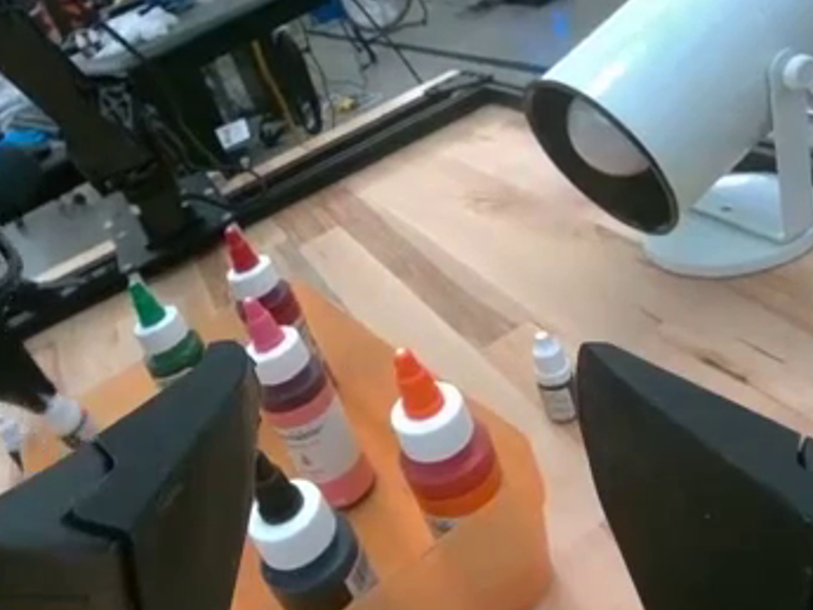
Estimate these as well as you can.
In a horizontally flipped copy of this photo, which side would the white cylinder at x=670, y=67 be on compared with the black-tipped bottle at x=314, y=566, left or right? left
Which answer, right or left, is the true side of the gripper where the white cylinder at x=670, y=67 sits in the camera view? right
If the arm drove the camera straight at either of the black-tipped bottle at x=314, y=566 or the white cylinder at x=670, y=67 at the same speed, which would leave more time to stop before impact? the white cylinder
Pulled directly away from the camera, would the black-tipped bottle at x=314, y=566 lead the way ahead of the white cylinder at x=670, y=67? no
